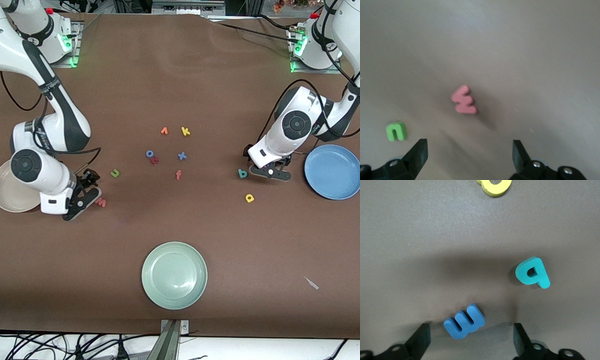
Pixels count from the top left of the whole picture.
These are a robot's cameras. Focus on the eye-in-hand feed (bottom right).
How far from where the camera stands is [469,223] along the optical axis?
0.423ft

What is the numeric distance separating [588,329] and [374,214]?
0.24 m

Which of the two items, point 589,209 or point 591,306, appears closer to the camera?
point 589,209

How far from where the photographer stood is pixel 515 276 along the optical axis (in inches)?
5.55

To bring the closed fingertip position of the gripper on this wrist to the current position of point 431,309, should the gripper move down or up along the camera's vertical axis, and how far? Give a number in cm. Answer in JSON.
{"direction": "up", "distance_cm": 2.4}

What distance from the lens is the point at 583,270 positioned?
0.14 meters

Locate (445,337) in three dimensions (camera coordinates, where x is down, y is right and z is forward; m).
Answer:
(0.069, -0.037, 0.153)

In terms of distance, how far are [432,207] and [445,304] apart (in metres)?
0.09

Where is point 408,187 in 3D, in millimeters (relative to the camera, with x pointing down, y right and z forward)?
(-70, -61, 121)

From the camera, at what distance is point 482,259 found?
0.447 feet

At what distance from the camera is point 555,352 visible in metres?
0.16

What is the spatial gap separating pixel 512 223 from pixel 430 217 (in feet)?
0.24

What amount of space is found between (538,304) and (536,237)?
0.219 feet

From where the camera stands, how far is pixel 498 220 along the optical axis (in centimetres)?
12.9

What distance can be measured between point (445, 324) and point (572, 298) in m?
0.13

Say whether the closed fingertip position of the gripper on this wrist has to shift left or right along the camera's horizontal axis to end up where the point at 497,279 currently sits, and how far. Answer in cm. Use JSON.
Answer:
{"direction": "right", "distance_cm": 2.6}

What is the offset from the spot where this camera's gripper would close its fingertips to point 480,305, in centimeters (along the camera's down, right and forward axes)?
(-2.8, 0.9, -1.8)

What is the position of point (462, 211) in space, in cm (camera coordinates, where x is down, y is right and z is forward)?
(-5.3, -1.6, 12.6)

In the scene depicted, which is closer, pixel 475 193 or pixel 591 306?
pixel 475 193

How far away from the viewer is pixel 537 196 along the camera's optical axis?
0.413 ft

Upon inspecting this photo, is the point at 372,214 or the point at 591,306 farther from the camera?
the point at 591,306

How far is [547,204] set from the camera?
0.13 metres

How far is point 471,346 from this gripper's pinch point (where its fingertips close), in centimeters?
2.0

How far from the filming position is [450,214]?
0.415ft

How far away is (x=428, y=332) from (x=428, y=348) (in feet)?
0.08
